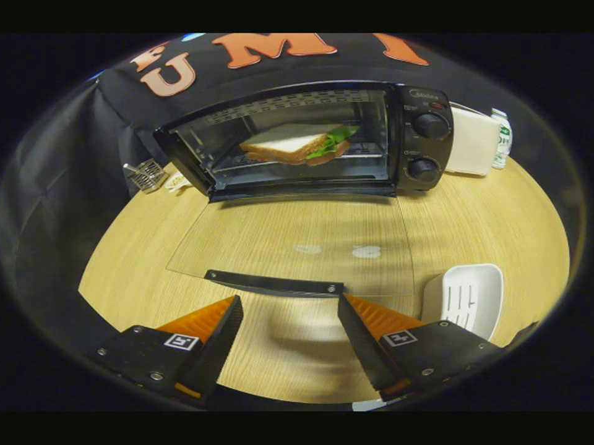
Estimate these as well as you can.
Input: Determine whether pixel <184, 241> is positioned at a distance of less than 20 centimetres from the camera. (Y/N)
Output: N
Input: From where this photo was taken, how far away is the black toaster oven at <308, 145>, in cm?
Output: 20.8
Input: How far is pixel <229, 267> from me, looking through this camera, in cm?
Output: 26.0
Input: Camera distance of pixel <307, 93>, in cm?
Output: 16.7
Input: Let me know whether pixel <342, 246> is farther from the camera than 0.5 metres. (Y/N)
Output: N
